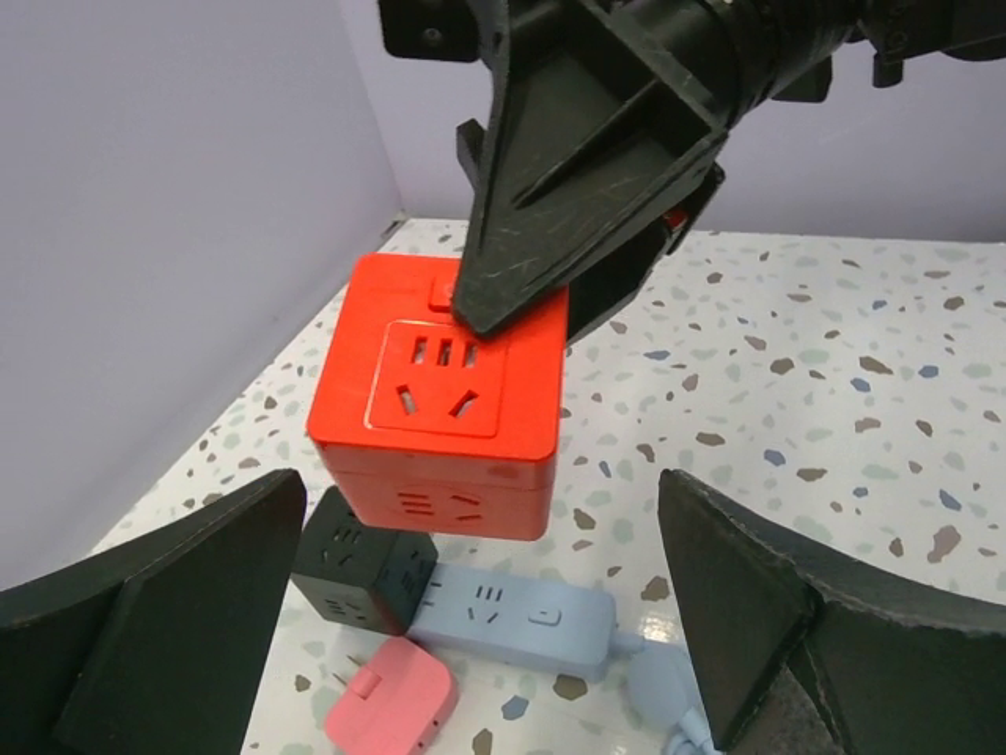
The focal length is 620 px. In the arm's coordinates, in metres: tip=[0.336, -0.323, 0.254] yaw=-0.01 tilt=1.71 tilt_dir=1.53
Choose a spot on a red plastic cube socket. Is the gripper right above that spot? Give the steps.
Red plastic cube socket: pixel (434, 420)
Spot straight below the gripper: (479, 483)
Error right in the image ≈ -0.007 m
Error up in the image ≈ 0.005 m
Image right, in the arm's axes = (cos(yaw), sin(yaw)) = (cos(-0.01), sin(-0.01)) = (1.000, -0.010)
Image up, in the arm's axes = (-sin(yaw), cos(yaw)) = (0.010, 1.000)
Move = error right * image right + error up * image up = -0.007 * (1.000, -0.010) + 0.005 * (0.010, 1.000) = (-0.007, 0.005) m
Target = tip + move = (0.336, -0.323) + (-0.007, 0.005) = (0.329, -0.318) m
Distance to move = sqrt((-0.007)^2 + 0.005^2) = 0.009 m
Lined up (within 0.02 m)? 0.009 < 0.02, so yes
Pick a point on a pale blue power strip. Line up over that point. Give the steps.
Pale blue power strip: pixel (539, 625)
Spot straight below the gripper: (479, 483)
Error right in the image ≈ -0.022 m, ignoring height (the point only appears right of the landing spot because of the viewpoint)
Error up in the image ≈ 0.077 m, ignoring height (the point only appears below the landing spot because of the viewpoint)
Image right, in the arm's axes = (cos(yaw), sin(yaw)) = (cos(-0.01), sin(-0.01)) = (1.000, -0.010)
Image up, in the arm's axes = (-sin(yaw), cos(yaw)) = (0.010, 1.000)
Move = error right * image right + error up * image up = -0.022 * (1.000, -0.010) + 0.077 * (0.010, 1.000) = (-0.021, 0.077) m
Target = tip + move = (0.336, -0.323) + (-0.021, 0.077) = (0.315, -0.246) m
Distance to move = sqrt((-0.021)^2 + 0.077^2) = 0.080 m
Lined up to begin with (within 0.02 m)? 0.080 >= 0.02, so no
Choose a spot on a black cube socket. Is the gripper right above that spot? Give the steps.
Black cube socket: pixel (362, 574)
Spot straight below the gripper: (479, 483)
Error right in the image ≈ -0.105 m
Error up in the image ≈ 0.082 m, ignoring height (the point only appears below the landing spot because of the viewpoint)
Image right, in the arm's axes = (cos(yaw), sin(yaw)) = (cos(-0.01), sin(-0.01)) = (1.000, -0.010)
Image up, in the arm's axes = (-sin(yaw), cos(yaw)) = (0.010, 1.000)
Move = error right * image right + error up * image up = -0.105 * (1.000, -0.010) + 0.082 * (0.010, 1.000) = (-0.104, 0.083) m
Target = tip + move = (0.336, -0.323) + (-0.104, 0.083) = (0.232, -0.240) m
Distance to move = sqrt((-0.104)^2 + 0.083^2) = 0.133 m
Lined up (within 0.02 m)? 0.133 >= 0.02, so no
